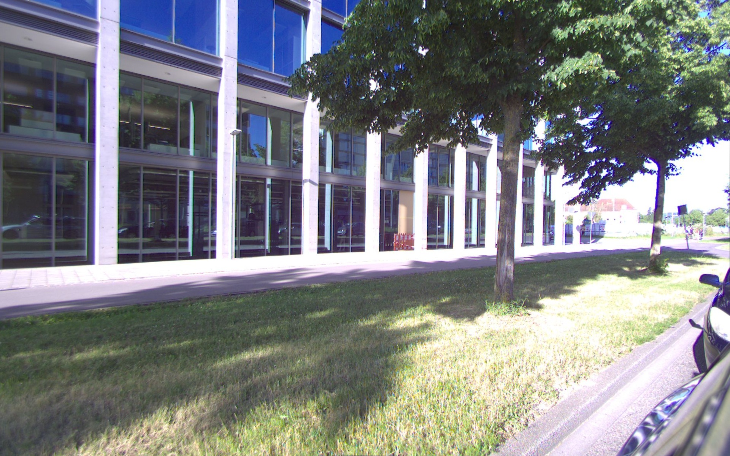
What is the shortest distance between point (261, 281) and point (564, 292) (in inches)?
276

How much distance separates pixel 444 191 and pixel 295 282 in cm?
1773

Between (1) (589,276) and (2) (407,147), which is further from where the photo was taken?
(1) (589,276)

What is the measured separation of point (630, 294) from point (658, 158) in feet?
26.3

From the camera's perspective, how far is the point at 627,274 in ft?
37.7

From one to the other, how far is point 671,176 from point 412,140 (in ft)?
35.2

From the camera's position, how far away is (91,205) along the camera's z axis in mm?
12962

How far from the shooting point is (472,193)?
89.9ft

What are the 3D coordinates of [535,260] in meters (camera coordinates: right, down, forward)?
(7.82, 1.57, 16.81)

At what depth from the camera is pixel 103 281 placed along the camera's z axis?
8954 millimetres

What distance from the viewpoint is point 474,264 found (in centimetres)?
1445

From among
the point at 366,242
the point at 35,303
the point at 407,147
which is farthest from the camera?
the point at 366,242

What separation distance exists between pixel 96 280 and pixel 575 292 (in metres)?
11.1

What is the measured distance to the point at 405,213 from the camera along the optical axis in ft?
75.8

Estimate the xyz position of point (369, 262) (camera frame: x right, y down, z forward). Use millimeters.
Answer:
(360, 1372, 13855)

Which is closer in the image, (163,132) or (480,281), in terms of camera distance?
(480,281)

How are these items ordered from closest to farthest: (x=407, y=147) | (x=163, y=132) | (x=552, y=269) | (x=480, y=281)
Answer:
(x=407, y=147), (x=480, y=281), (x=552, y=269), (x=163, y=132)

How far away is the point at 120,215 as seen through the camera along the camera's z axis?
13.6m

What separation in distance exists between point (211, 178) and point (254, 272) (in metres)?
6.50

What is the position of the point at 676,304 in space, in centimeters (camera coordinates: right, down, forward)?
(573, 141, 683)

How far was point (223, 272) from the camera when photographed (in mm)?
10646

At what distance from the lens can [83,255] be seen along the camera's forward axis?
14350 millimetres

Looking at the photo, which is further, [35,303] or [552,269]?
[552,269]
